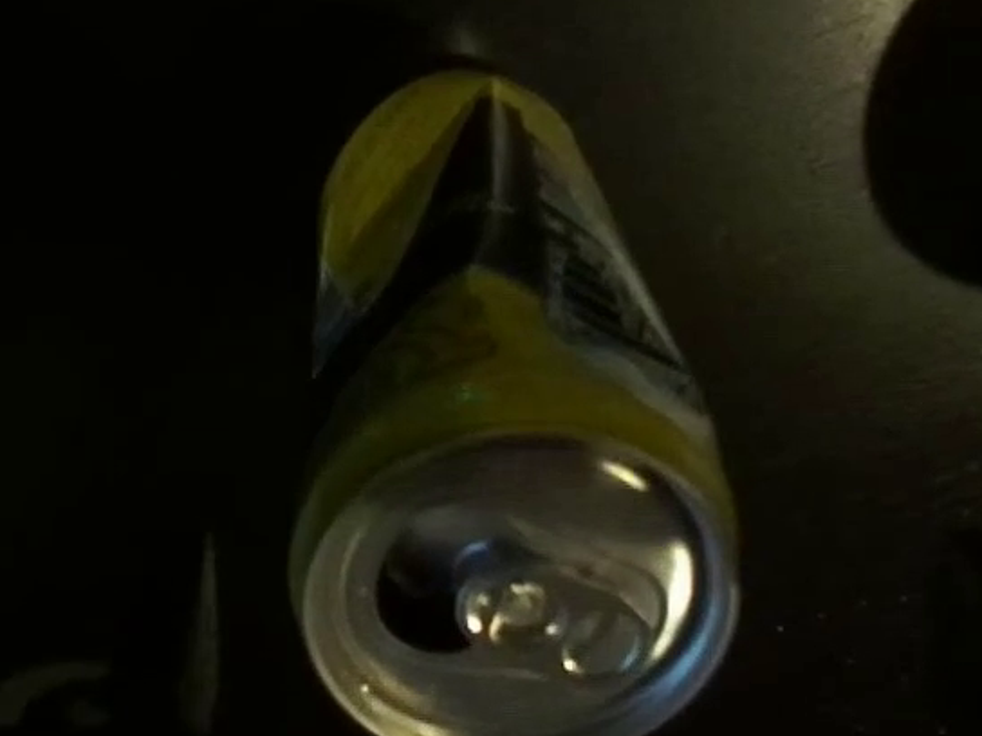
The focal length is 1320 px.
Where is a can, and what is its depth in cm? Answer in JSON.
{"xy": [511, 536], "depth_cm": 16.1}
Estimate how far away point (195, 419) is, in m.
0.312
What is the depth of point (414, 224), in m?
0.209
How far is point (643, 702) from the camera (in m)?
0.170
